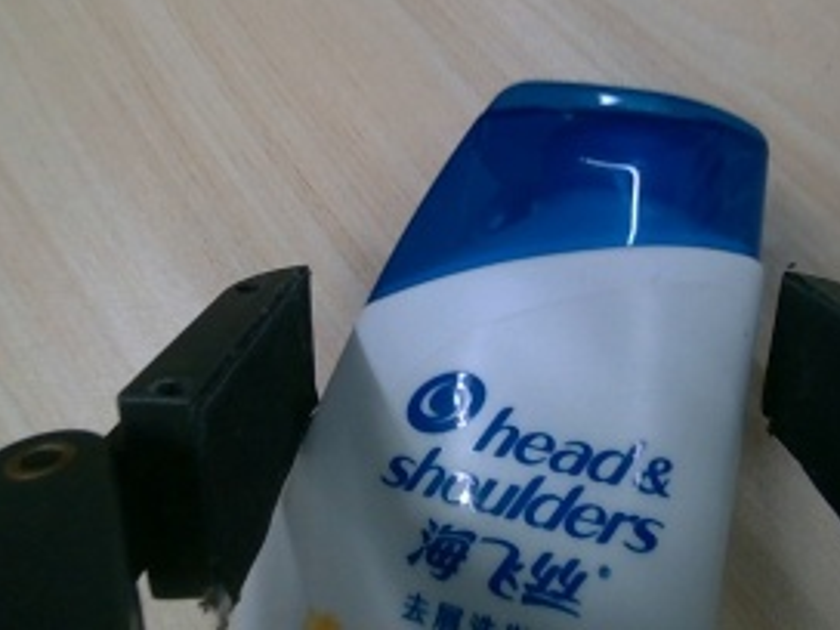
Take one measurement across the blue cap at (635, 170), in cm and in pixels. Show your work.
Physical size ≈ 4.6 cm
Edge pixels: (428, 194), (762, 156)
Size in the image = √((762 - 428)² + (194 - 156)²) = 336 px
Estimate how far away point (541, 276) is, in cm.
7.6
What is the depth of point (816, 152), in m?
0.120
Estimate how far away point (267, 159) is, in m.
0.129
